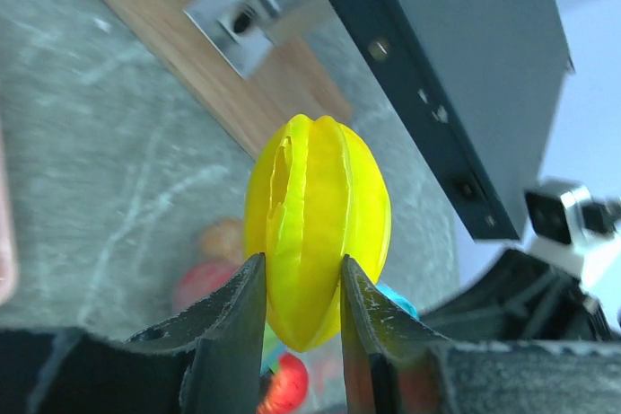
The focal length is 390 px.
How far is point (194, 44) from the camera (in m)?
0.44
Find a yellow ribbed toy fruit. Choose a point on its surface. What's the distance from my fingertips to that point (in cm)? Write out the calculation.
Where the fingertips would meet: at (306, 263), depth ~ 14.9 cm
Yellow ribbed toy fruit: at (317, 211), depth ~ 14.1 cm
Ahead = object depth - fingertip depth = 14.1 - 14.9 = -0.8 cm
Right of the fingertips ~ 0.4 cm
Down from the fingertips ~ -2.0 cm
Straight-line distance = sqrt(ahead**2 + right**2 + down**2) = sqrt((-0.8)**2 + 0.4**2 + (-2.0)**2) = 2.2 cm
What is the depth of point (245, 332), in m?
0.09
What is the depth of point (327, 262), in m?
0.14
